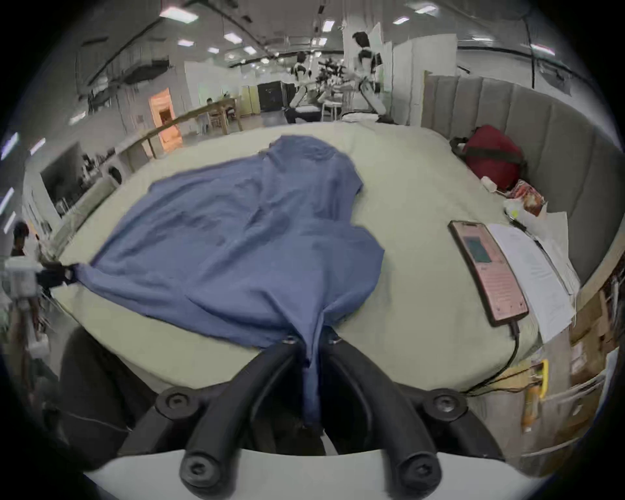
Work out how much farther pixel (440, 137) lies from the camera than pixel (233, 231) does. 14.7 inches
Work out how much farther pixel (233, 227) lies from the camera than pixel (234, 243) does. 1.4 inches
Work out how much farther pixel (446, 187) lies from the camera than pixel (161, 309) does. 5.5 inches
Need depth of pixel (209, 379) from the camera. 4.7 inches
